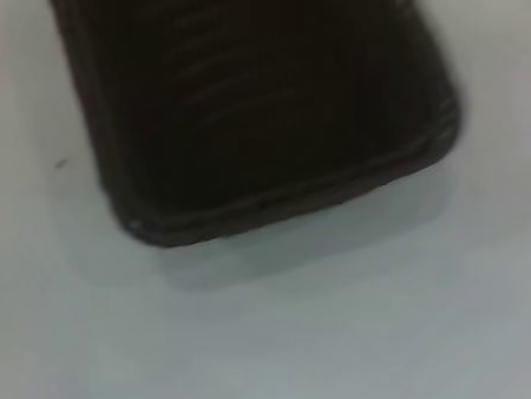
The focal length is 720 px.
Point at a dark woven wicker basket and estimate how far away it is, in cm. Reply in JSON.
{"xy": [263, 115], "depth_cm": 46.9}
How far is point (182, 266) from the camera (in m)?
0.46
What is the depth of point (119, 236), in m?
0.47
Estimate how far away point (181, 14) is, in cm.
49.3
